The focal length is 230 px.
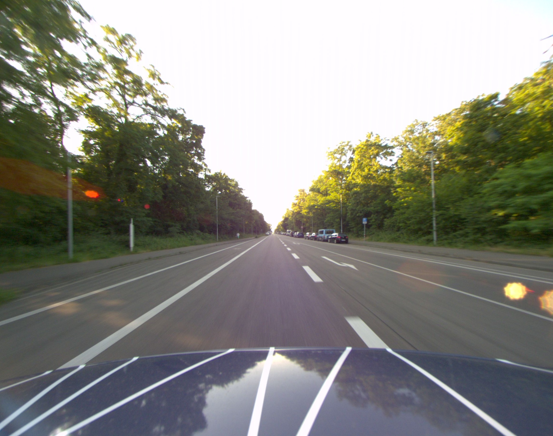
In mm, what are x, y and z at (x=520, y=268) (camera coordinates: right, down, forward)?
(10854, 2290, 10176)

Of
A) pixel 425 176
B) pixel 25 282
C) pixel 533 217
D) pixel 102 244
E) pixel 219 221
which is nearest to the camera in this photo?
pixel 25 282

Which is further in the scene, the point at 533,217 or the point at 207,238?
the point at 207,238

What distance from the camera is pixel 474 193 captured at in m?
19.7

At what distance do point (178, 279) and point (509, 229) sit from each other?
18.9 metres

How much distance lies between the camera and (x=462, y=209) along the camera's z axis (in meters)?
18.3

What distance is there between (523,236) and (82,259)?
28.2 m

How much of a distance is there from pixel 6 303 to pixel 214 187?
43.2m

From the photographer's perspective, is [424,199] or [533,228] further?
[424,199]

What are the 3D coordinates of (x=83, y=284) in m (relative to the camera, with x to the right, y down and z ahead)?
(-7.23, 2.51, 8.21)

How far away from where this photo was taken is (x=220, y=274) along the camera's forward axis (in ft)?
29.8

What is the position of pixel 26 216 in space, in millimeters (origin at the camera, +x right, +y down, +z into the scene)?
(-11805, -58, 10499)

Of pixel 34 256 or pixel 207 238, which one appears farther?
pixel 207 238

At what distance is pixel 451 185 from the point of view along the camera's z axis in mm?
22983

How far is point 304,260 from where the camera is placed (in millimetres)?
12419

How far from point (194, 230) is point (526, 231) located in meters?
38.1

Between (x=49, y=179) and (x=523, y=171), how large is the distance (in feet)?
91.9

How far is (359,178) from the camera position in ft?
117

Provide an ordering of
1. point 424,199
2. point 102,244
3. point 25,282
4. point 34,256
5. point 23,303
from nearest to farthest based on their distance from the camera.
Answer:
1. point 23,303
2. point 25,282
3. point 34,256
4. point 102,244
5. point 424,199

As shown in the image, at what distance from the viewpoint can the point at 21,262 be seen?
1155 cm

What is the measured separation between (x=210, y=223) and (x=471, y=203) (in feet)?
117

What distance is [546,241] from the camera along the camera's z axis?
45.7ft

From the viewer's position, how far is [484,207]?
16.8 meters
